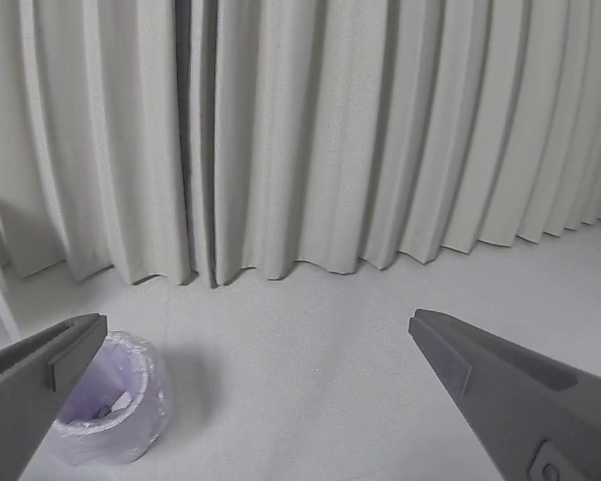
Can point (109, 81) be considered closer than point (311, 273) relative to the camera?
Yes

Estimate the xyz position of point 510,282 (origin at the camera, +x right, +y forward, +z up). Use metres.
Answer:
(0.868, 1.300, -0.207)

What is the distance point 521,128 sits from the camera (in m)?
1.15

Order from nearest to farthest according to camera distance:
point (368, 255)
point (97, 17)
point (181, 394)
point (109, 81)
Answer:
point (97, 17) → point (109, 81) → point (181, 394) → point (368, 255)

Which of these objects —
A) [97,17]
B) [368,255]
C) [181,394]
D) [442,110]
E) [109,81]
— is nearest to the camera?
[97,17]

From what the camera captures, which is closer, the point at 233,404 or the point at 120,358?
the point at 120,358

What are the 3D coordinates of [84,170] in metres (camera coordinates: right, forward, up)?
(-0.671, 0.879, 0.192)

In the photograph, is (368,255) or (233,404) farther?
(368,255)

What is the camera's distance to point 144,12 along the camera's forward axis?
655 millimetres

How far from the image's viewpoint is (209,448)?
712 millimetres

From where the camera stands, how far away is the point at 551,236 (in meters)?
1.61

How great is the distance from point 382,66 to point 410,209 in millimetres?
560

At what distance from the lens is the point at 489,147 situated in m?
1.14

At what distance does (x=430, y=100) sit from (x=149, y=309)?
3.786 feet

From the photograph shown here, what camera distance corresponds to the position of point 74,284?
3.376ft

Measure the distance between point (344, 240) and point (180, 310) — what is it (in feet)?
1.96

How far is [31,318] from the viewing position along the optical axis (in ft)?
2.86

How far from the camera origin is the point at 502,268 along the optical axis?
4.525 feet

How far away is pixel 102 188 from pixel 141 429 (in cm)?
72.2

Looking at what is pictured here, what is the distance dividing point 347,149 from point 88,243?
92.6cm

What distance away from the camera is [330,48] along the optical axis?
0.85 meters

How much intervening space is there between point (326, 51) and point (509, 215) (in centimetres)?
110.0

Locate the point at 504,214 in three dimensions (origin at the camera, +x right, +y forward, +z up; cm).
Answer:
(90.5, 137.0, 7.4)
